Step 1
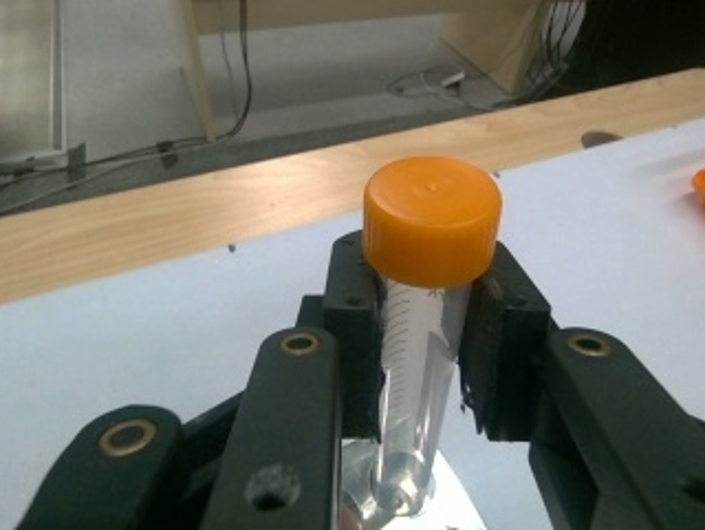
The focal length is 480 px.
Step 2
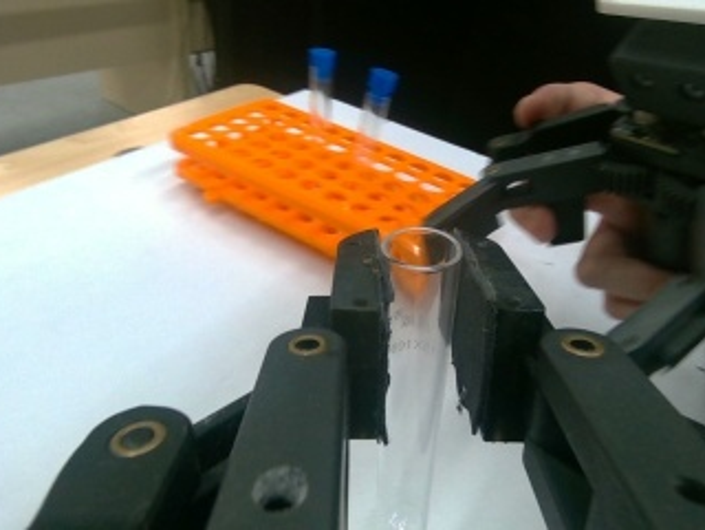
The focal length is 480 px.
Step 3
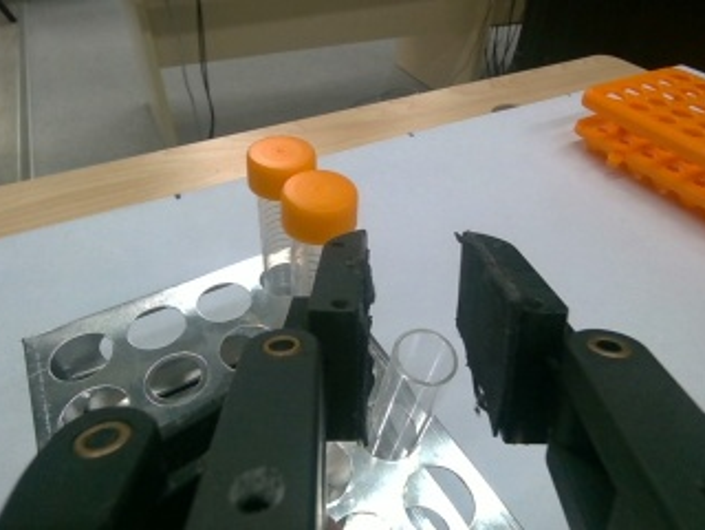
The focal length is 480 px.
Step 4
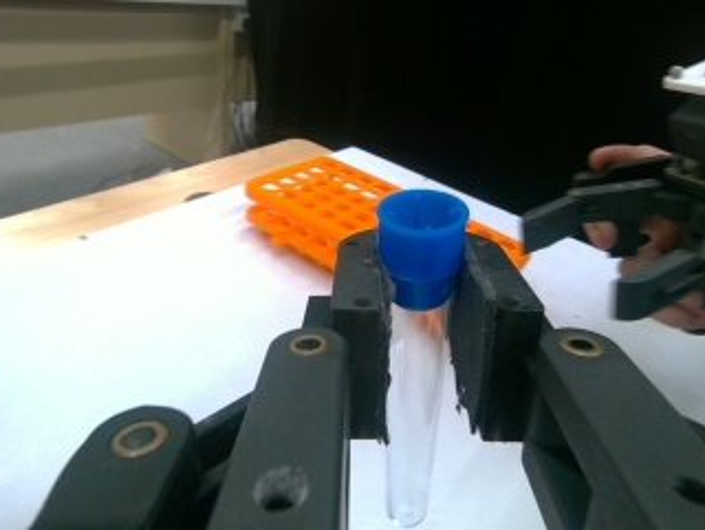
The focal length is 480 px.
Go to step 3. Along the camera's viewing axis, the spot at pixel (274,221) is 14.8 cm out.
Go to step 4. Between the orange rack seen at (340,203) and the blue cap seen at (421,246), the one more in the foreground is the blue cap.
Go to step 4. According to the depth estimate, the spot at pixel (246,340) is 34.2 cm from the camera.
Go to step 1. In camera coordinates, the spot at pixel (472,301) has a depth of 9.0 cm.
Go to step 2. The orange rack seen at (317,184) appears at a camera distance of 35.2 cm.
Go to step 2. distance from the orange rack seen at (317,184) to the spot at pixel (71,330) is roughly 18.3 cm
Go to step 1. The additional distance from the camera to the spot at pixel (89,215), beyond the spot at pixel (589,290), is 5.2 cm.
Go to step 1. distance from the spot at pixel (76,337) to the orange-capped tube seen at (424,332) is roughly 21.9 cm
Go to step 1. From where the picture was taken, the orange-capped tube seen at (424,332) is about 9.0 cm away.
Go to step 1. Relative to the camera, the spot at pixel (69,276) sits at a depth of 29.6 cm.
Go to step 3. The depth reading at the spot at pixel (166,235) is 30.7 cm.
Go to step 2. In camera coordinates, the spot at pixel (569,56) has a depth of 93.2 cm.
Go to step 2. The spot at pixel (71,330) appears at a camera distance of 28.1 cm.
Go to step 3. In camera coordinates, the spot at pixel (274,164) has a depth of 13.9 cm.
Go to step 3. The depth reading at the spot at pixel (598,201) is 34.9 cm.
